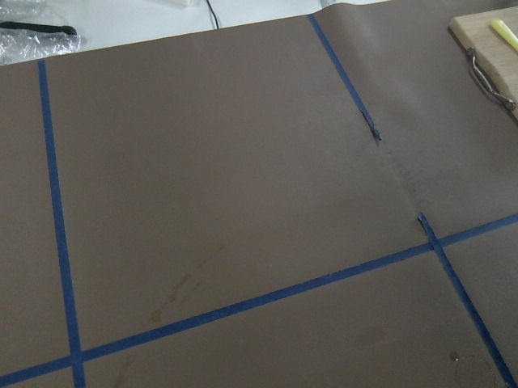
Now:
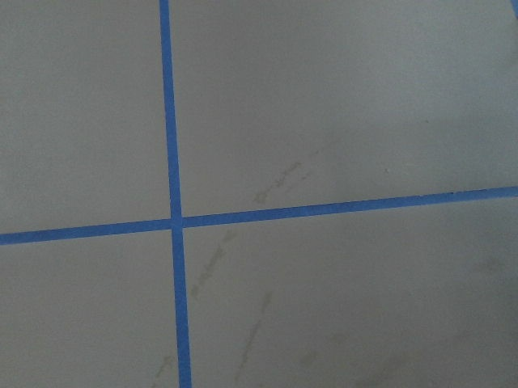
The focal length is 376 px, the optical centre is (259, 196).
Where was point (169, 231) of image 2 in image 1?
[70, 368]
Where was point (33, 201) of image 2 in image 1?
out of view
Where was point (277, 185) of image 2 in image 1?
[170, 300]
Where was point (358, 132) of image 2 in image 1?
[239, 236]
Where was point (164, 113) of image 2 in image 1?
[57, 252]
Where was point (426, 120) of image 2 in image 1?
[297, 214]
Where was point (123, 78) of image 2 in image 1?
[15, 225]
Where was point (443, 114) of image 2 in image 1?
[310, 205]
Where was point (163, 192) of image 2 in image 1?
[61, 330]
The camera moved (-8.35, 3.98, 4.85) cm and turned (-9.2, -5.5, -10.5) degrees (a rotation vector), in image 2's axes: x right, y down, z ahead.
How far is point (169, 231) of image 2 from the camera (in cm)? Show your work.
Match in image 1: (70, 368)
Lens distortion: small
Without the rotation = (70, 368) rotated by (9.2, 5.5, 10.5) degrees = (101, 264)
Disparity in x = 101 − 169 = -68 px
Pixels from centre = 101 − 259 = -158 px
Depth = (focal length × move right − pixels from centre × move ahead) / disparity = (376 × (-8.35) − (-158) × 4.85) / (-68) = (-3139.6 − (-766.3)) / (-68) = -2373.3 / (-68) = 34.9 cm
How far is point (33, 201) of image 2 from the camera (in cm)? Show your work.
Match in image 1: out of view, so can't triangulate
Estimated depth ≈ 34.5 cm
